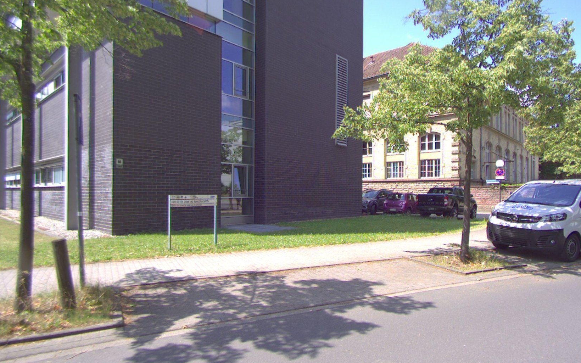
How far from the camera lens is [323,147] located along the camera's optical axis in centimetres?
1811

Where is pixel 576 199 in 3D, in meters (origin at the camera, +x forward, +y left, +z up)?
(8.23, -7.00, -0.43)

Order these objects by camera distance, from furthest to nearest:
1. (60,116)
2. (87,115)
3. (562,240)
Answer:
(60,116), (87,115), (562,240)

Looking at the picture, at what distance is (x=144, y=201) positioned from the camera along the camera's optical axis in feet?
37.7

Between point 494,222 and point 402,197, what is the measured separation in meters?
11.7

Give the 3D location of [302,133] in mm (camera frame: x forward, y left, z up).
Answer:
(16929, -578, 2237)

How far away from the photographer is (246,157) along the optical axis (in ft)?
51.4

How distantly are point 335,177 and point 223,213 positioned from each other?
692cm

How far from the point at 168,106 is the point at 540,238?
11426 mm

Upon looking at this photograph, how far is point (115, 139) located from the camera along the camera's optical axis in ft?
35.6

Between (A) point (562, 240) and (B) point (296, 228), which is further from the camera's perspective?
(B) point (296, 228)

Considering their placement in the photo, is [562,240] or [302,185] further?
[302,185]

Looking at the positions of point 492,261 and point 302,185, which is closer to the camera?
point 492,261

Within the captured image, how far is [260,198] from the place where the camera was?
15.1 meters

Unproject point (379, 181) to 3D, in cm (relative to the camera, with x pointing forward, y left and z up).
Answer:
(3505, -905, 1)

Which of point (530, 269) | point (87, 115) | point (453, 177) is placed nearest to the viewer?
point (530, 269)

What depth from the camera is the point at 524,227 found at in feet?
26.7

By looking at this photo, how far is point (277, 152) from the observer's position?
15699mm

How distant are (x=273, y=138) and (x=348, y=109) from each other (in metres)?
7.70

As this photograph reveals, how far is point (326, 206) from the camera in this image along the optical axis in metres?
18.1

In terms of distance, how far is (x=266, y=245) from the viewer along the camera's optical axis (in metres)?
8.68

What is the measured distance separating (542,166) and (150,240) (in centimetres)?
8086

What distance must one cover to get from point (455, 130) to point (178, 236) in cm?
763
